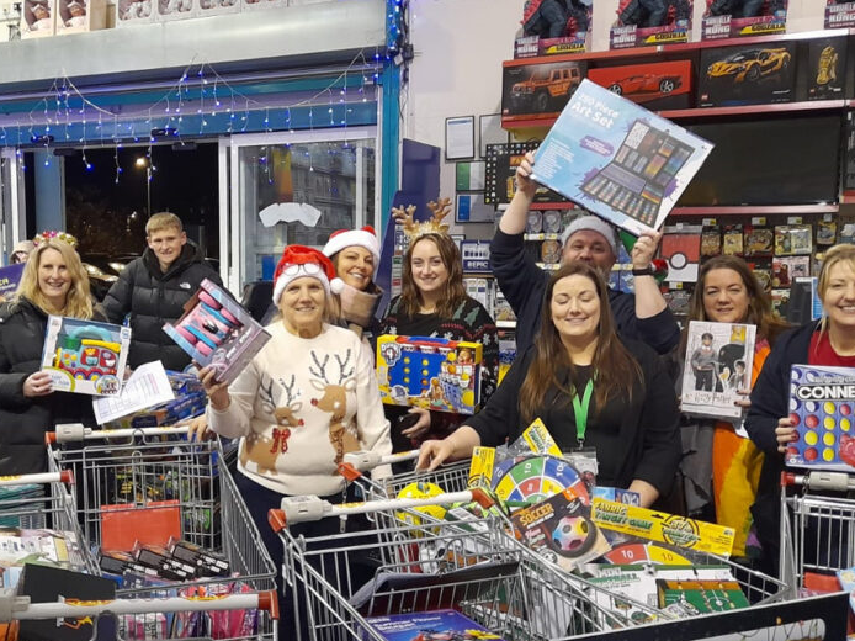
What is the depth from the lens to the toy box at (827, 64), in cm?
454.3
